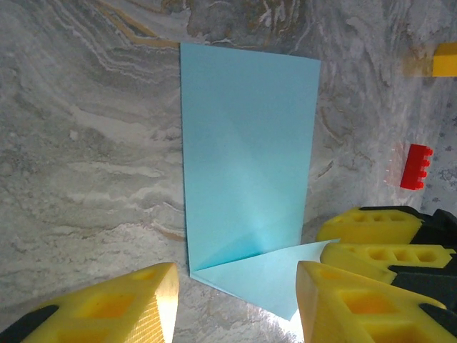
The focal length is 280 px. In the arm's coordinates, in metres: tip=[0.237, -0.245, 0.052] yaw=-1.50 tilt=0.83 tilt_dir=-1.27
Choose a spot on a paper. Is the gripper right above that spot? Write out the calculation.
Paper: at (246, 150)
Spot straight below the gripper: (168, 236)
Gap right in the picture ≈ 0.048 m
Gap up in the picture ≈ 0.031 m
Picture right, in the arm's axes = (cos(yaw), sin(yaw)) = (cos(-1.50), sin(-1.50)) = (0.071, -0.997)
Picture up, in the arm's axes = (-sin(yaw), cos(yaw)) = (0.997, 0.071)
Move = gap right × picture right + gap up × picture up = 0.048 × (0.071, -0.997) + 0.031 × (0.997, 0.071) = (0.034, -0.046) m
Goal = tip + move = (0.237, -0.245) + (0.034, -0.046) = (0.271, -0.291) m
Distance to move = √(0.034² + (-0.046)²) = 0.057 m
Lined up (within 0.02 m)? 0.057 ≥ 0.02, so no
